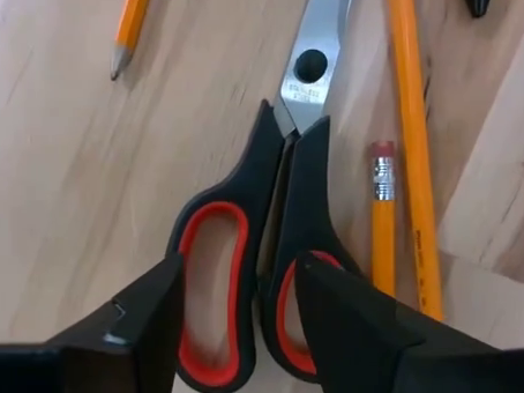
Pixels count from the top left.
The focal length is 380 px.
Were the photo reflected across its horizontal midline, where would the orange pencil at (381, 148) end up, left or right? right
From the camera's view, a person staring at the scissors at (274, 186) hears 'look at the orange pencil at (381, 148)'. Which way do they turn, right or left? right
